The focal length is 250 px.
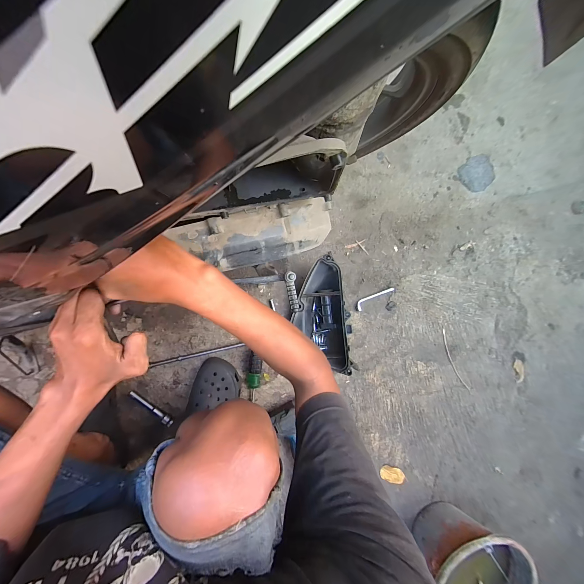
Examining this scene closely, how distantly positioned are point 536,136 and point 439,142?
368mm

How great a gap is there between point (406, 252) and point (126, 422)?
2.891 feet

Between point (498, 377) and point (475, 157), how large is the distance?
26.89 inches

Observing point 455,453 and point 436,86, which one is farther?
point 455,453

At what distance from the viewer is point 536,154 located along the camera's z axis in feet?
2.667

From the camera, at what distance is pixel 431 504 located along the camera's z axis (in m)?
0.715

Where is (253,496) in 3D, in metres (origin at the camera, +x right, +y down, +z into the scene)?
(-0.034, 0.178, 0.216)

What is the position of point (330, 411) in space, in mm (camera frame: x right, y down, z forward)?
(49, 155, 320)

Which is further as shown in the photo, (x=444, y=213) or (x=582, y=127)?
(x=582, y=127)

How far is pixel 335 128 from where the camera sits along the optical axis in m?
0.194

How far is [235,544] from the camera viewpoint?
0.209m

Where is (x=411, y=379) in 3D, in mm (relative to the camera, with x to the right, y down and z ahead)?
(343, 251, 710)

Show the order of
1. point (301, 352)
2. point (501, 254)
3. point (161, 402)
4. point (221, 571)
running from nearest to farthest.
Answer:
point (221, 571), point (301, 352), point (161, 402), point (501, 254)

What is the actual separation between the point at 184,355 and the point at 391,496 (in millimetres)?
698

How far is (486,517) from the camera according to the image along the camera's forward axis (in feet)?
2.414

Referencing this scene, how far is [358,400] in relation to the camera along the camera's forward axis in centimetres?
69.0

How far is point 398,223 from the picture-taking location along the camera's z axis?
2.399 feet

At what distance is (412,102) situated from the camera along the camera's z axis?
1.368 ft

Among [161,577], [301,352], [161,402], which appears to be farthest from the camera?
[161,402]

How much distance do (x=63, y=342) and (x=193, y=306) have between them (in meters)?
0.124

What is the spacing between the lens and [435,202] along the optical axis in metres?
0.750

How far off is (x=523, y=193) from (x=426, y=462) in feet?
2.972

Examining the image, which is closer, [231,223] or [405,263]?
[231,223]
